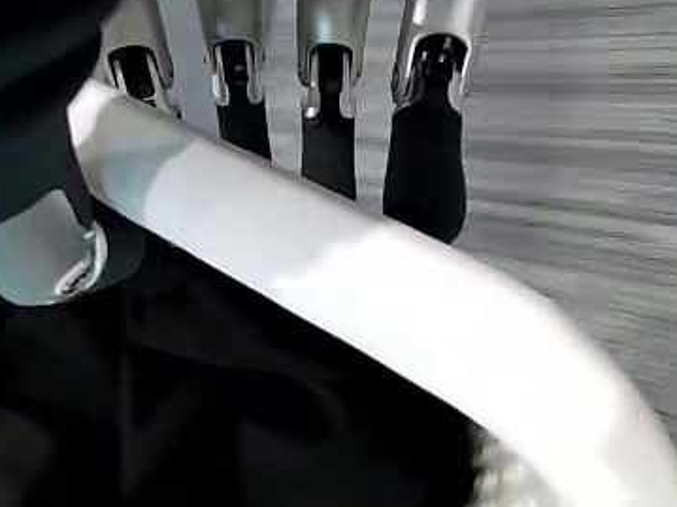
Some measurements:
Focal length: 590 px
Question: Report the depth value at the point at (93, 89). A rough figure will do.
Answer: 12 cm.

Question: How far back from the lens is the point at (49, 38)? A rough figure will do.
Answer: 6 cm.

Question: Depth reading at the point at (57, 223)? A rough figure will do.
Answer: 9 cm.

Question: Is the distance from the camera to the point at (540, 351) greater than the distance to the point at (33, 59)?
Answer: Yes.

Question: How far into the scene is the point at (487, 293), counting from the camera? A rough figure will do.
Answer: 10 cm.

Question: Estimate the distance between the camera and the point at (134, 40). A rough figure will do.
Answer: 14 cm.

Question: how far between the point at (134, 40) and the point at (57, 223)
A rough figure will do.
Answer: 7 cm.

